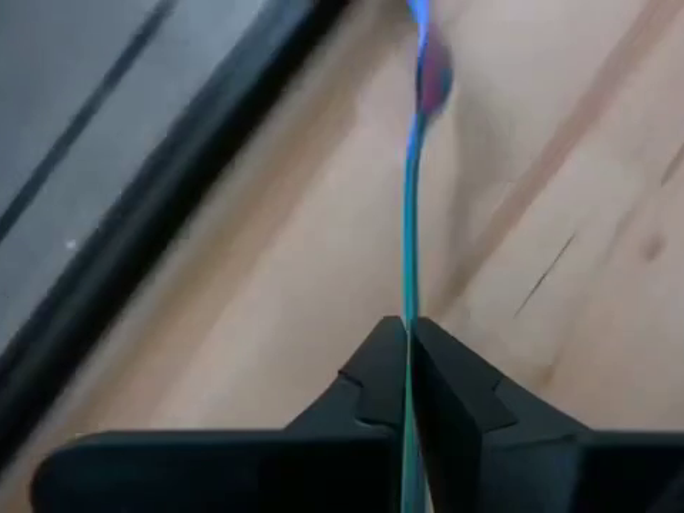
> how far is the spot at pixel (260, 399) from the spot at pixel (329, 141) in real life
8.6 centimeters
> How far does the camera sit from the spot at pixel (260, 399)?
14.5 centimeters
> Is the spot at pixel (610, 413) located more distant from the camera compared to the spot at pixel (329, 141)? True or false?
false
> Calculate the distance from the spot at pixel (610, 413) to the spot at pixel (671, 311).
3.0 centimeters
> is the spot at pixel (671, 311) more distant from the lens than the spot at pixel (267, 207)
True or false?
false
